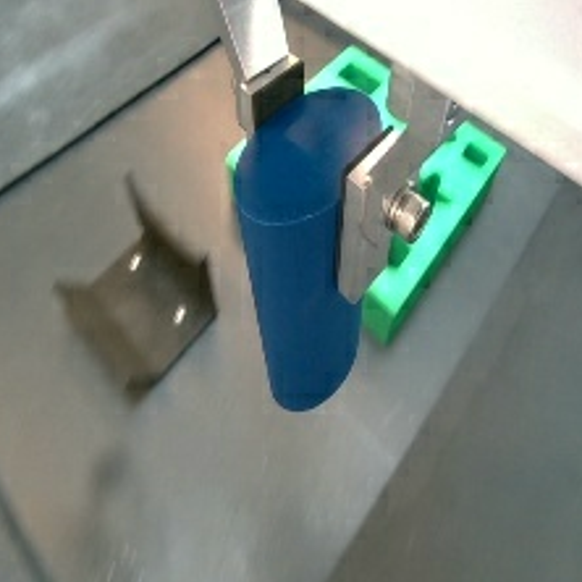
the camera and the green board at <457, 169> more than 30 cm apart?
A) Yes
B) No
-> A
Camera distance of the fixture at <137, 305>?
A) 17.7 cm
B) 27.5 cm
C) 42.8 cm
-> C
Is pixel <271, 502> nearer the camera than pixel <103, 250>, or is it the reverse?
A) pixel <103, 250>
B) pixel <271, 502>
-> B
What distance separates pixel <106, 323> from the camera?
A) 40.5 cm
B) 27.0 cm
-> A
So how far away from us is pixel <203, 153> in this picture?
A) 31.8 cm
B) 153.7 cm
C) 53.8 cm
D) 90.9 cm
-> C
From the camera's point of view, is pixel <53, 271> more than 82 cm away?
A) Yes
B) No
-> B
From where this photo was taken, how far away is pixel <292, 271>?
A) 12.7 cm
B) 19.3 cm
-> A
